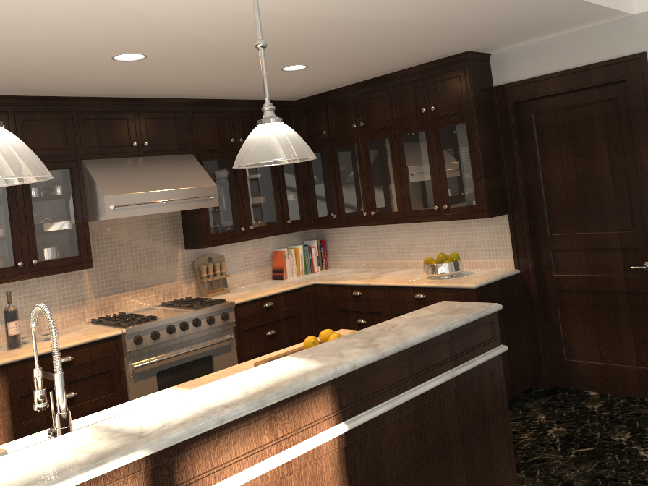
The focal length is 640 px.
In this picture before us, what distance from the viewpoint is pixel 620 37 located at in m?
4.09

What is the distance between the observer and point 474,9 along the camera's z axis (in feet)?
11.3

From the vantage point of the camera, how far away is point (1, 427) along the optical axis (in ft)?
13.2

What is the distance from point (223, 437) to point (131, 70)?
9.22ft

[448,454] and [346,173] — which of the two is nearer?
[448,454]

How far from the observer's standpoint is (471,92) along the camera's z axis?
15.2 ft

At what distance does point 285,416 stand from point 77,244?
312cm

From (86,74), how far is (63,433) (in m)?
2.61

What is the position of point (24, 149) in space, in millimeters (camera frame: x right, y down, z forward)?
(-795, -250, 1704)

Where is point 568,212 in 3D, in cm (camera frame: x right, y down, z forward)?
(181, -22, 467)

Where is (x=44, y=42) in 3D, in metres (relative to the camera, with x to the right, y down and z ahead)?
(-1.40, -1.00, 3.13)

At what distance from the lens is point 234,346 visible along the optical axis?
516 centimetres

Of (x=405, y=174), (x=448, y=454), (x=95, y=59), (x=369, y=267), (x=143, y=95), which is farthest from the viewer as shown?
(x=369, y=267)

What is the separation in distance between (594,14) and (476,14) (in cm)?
91

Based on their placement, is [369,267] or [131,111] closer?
[131,111]

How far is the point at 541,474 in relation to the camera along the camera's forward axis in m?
3.63

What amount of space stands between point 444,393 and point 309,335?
318 cm

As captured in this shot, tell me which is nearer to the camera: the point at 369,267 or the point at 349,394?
the point at 349,394

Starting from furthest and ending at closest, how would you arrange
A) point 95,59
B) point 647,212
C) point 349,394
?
1. point 647,212
2. point 95,59
3. point 349,394

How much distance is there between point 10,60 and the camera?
341cm

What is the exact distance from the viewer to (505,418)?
289 centimetres

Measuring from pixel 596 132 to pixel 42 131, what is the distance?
391cm

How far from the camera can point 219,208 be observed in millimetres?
5471
